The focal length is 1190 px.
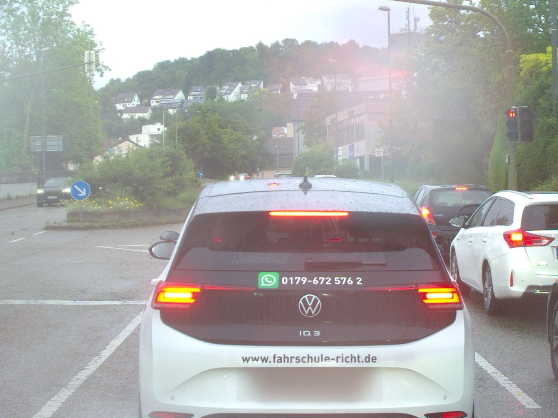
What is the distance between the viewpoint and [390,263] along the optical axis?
19.4 feet

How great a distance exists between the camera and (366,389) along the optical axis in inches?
225

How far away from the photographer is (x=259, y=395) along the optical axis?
18.3ft

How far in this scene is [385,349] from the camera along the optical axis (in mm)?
5738

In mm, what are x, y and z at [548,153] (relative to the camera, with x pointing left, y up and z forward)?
(-7234, 1481, 31926)

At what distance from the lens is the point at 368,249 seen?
5.78 metres

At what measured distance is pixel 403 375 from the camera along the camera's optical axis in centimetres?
571

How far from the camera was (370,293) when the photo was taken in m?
5.82

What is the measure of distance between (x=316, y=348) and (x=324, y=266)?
1.31 feet

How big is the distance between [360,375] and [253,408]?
0.53m

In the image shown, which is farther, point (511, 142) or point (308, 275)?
point (511, 142)

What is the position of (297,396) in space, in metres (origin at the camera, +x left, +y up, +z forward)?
(-0.09, -0.89, 5.70)

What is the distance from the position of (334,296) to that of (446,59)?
5300 centimetres

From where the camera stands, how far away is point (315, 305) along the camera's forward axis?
5.77 m

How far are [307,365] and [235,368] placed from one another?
0.34 m

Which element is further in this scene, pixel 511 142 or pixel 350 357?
pixel 511 142

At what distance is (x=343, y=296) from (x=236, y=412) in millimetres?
752

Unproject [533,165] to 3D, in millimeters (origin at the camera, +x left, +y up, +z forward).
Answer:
(-7001, 1203, 32852)

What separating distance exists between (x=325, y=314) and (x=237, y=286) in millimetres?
444

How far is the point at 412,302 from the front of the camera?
5.80m
